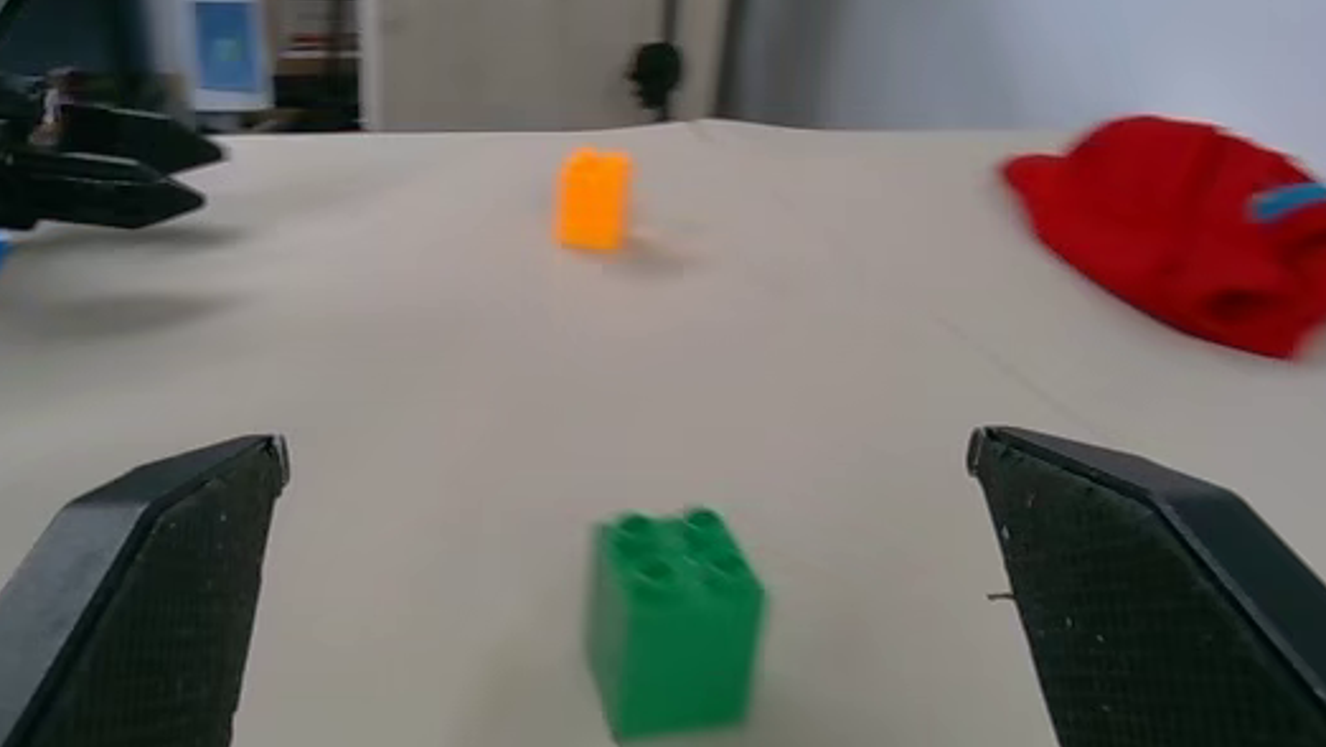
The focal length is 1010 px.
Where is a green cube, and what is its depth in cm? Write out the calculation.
Position in the image: (676, 618)
Edges: (676, 514), (676, 733)
Size in pixels = 733 - 514 = 219 px
Physical size ≈ 4.9 cm
Distance from the camera = focal length × physical size / size in pixels = 1010 × 4.9 / 219 = 22.6 cm
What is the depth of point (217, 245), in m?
0.457
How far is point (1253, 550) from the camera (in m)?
0.069
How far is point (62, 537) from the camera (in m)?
0.072
